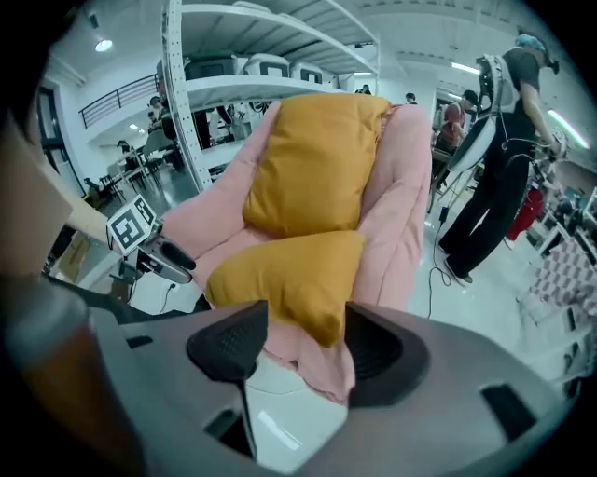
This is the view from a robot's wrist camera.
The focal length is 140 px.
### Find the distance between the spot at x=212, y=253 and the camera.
Approximately 40.0 centimetres

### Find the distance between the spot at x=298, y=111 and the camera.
Approximately 33.9 centimetres

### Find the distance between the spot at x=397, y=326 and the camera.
Approximately 5.6 centimetres

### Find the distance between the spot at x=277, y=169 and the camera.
Approximately 37.5 centimetres

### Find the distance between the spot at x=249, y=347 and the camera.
Approximately 6.8 centimetres

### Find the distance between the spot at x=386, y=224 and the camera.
Approximately 25.7 centimetres

